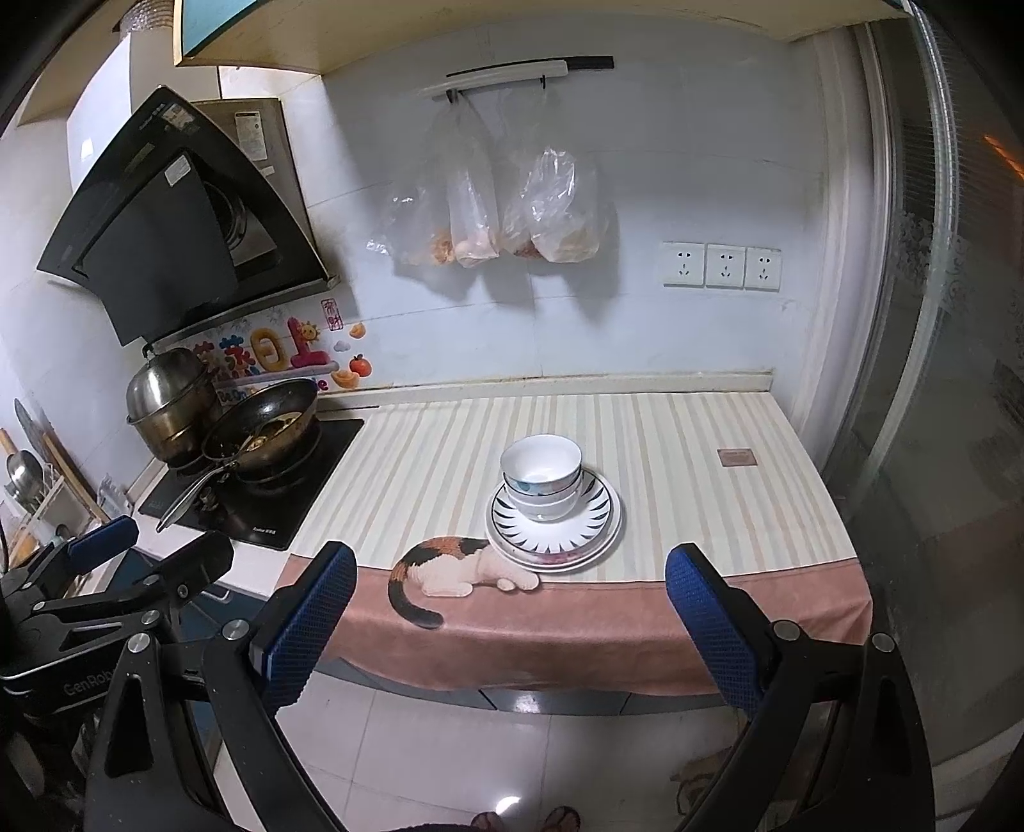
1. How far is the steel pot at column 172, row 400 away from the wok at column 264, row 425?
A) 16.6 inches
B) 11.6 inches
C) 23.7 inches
B
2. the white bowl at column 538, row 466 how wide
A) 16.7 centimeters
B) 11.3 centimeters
B
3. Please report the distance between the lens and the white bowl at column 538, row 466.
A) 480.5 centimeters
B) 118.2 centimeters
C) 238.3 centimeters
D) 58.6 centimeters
D
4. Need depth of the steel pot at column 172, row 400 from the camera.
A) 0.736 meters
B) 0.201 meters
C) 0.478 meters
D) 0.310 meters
A
